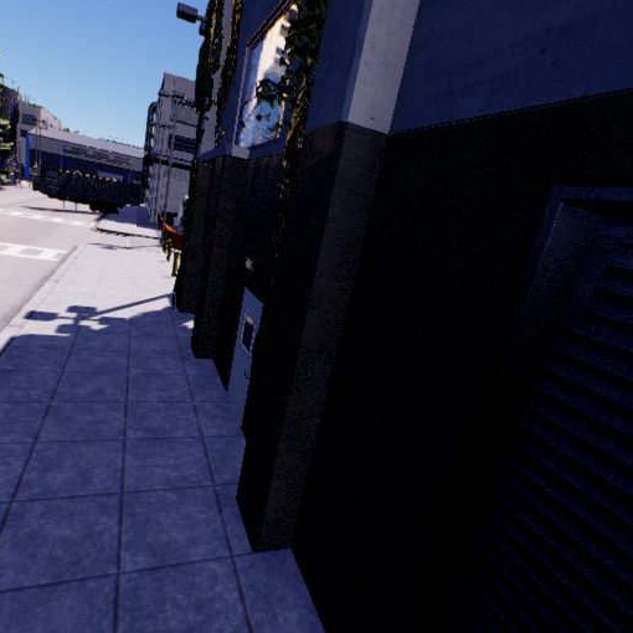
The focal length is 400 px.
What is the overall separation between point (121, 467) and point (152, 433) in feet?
3.16

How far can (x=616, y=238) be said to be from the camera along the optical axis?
7.56 feet

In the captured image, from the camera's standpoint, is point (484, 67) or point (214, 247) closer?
point (484, 67)

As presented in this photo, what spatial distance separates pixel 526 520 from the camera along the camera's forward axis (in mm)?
2583

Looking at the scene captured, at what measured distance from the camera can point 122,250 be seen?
22.6 meters

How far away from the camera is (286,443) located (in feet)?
14.8

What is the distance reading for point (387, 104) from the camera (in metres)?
3.77

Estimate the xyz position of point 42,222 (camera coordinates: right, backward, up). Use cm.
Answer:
(-2019, -2806, 688)

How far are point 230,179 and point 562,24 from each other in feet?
25.2

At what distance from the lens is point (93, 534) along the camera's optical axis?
178 inches

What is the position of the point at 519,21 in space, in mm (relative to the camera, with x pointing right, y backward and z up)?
(1294, -2637, 1898)

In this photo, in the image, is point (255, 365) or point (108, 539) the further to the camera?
point (255, 365)

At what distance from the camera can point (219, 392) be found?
8.55 m

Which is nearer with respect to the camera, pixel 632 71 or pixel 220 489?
pixel 632 71

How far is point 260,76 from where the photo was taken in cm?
879

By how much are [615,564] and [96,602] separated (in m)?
4.38

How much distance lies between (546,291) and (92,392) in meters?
7.75

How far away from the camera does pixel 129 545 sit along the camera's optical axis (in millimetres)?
4510

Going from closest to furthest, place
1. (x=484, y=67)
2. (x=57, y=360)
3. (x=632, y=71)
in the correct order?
(x=632, y=71)
(x=484, y=67)
(x=57, y=360)

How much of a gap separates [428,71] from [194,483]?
18.9 ft

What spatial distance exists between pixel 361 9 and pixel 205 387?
7.26 meters

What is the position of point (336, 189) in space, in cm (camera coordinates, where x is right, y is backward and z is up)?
(18, -383, 122)

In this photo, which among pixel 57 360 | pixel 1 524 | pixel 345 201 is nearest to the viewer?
pixel 345 201
